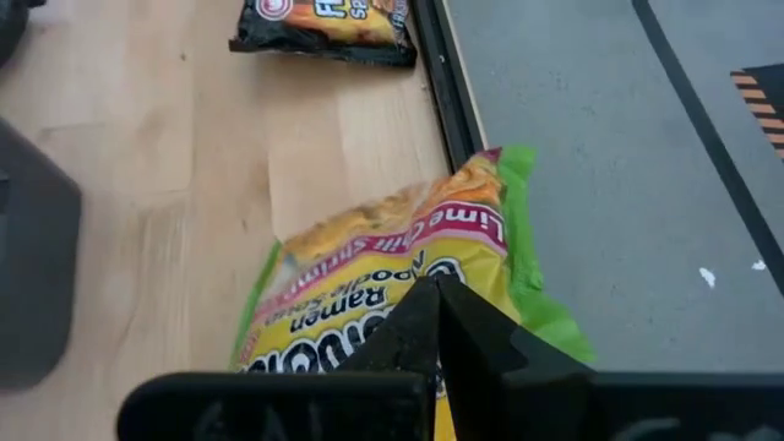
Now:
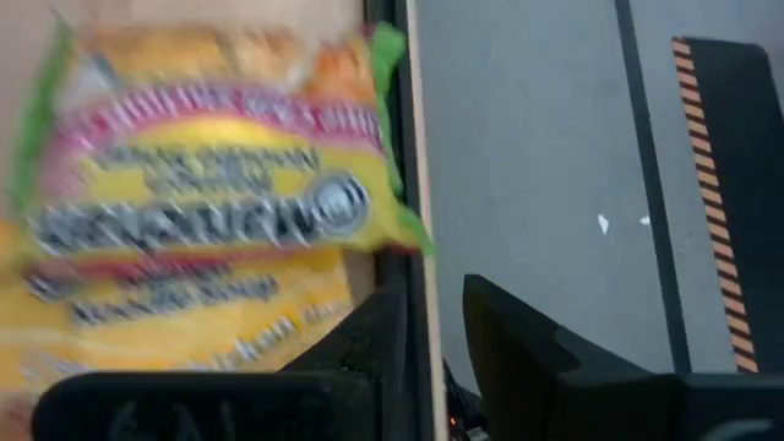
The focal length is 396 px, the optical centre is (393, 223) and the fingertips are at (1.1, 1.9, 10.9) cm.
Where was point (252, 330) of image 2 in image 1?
out of view
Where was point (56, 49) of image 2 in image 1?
[269, 261]
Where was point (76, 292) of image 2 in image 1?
out of view
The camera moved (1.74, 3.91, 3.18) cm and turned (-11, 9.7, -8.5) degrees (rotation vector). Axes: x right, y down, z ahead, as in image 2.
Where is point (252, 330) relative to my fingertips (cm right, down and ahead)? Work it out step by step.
Match in image 1: out of view, so can't triangulate
Depth ≈ 14.2 cm
Right of the camera = (x - centre x) * depth / focal length = (252 - 393) * 14.2 / 396 = -5.1 cm
Down from the camera = (y - centre y) * depth / focal length = (330 - 223) * 14.2 / 396 = 3.8 cm
Offset = (right, down, depth) - fingertips = (-5.1, 3.8, 14.2) - (1.1, 1.9, 10.9) = (-6.2, 1.9, 3.3) cm
Between the fingers? no
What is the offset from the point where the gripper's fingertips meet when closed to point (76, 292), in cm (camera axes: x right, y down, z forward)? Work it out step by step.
Match in image 1: out of view, so can't triangulate
Depth ≈ 13.3 cm
Right of the camera ≈ -10.8 cm
Down from the camera ≈ 2.4 cm
Offset = (right, down, depth) - fingertips = (-10.8, 2.4, 13.3) - (1.1, 1.9, 10.9) = (-11.9, 0.5, 2.4) cm
Between the fingers? no
